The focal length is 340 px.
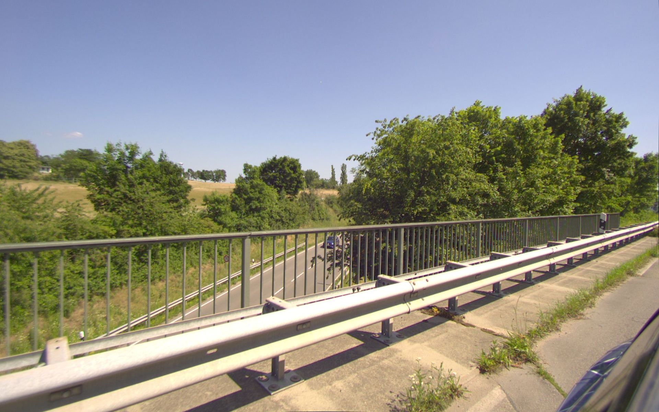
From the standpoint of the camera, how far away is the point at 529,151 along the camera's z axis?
606 inches

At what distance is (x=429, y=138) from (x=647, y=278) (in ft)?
26.1

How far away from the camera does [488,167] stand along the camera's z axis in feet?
51.0

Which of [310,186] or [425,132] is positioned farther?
[310,186]

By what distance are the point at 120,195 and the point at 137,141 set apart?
4609 millimetres

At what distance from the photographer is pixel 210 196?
4216 cm

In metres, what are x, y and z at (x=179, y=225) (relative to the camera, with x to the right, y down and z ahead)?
(-13.21, 2.08, 30.97)

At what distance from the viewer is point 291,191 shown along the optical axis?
59.5m

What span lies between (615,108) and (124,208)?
109 feet

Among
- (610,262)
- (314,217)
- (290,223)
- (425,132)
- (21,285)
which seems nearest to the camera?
(610,262)

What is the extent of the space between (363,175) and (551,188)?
7.98 metres

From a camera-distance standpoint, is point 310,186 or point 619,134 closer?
point 619,134

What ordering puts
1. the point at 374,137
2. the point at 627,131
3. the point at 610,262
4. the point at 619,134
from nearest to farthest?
the point at 610,262 < the point at 374,137 < the point at 619,134 < the point at 627,131

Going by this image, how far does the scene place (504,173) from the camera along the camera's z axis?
15.7m

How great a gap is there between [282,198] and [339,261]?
45031 millimetres

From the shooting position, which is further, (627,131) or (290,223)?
(290,223)

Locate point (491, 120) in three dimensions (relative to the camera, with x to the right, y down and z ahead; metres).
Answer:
(7.71, -3.61, 15.75)

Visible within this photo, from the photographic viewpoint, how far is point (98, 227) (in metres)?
23.5

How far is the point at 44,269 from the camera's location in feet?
66.7

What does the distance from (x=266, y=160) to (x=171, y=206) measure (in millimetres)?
33379

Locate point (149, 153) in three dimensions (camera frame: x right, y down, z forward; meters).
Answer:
(-16.11, -4.26, 31.25)

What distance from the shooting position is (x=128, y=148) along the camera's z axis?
2798 cm

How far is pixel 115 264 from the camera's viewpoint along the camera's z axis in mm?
25006
